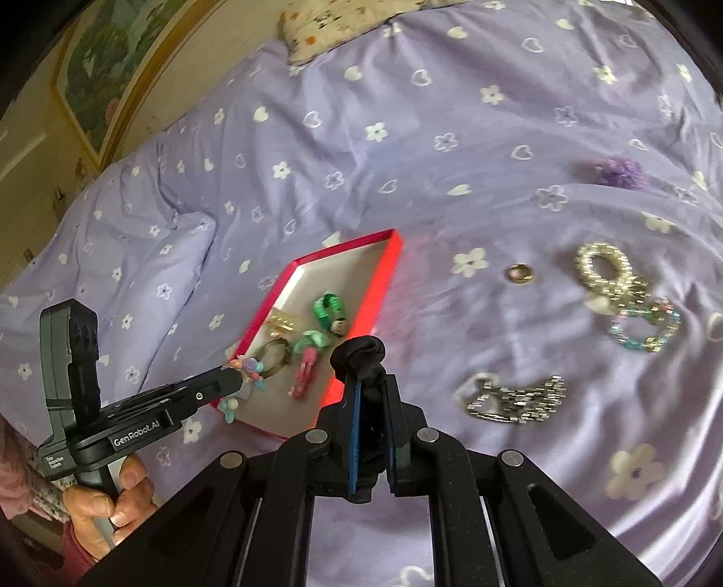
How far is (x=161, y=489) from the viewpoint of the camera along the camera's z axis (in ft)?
0.88

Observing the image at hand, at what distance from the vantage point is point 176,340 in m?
0.56

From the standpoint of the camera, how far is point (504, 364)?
19.6cm

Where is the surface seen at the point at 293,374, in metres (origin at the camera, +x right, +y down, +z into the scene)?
(-0.085, 0.075, 0.312)

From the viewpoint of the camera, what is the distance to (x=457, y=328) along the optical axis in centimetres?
24.1

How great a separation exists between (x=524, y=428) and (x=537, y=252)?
17.7 cm

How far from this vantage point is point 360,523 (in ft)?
0.47

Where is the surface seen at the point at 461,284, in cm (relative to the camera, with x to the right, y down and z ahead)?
(9.6, -2.6, 27.1)

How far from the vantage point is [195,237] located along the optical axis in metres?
0.70

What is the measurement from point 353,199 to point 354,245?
15.7cm

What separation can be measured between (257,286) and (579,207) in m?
0.54

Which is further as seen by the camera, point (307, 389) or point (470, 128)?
point (470, 128)

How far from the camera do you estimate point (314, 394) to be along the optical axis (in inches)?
10.77

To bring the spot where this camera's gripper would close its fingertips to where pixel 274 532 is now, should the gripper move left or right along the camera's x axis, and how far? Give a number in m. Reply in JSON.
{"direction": "left", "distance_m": 0.020}

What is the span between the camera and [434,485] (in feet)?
0.20

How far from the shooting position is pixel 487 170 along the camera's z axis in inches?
14.36

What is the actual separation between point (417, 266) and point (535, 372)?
0.19 meters

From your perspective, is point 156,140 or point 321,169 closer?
point 321,169

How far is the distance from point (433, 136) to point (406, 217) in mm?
207

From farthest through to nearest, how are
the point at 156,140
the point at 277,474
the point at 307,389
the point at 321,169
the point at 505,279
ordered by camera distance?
the point at 156,140 → the point at 321,169 → the point at 307,389 → the point at 505,279 → the point at 277,474

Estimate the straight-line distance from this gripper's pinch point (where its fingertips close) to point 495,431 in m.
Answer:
0.10

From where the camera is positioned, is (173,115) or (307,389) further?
(173,115)

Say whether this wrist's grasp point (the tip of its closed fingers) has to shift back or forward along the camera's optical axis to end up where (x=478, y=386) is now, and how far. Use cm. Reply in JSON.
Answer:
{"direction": "forward", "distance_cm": 6.6}

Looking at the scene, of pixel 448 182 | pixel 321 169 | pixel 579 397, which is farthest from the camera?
pixel 321 169

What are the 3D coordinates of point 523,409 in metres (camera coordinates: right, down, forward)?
(0.109, 0.070, 0.163)

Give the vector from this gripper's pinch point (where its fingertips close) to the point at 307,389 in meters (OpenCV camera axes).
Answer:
(-0.063, 0.048, 0.152)

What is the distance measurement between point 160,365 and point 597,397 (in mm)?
761
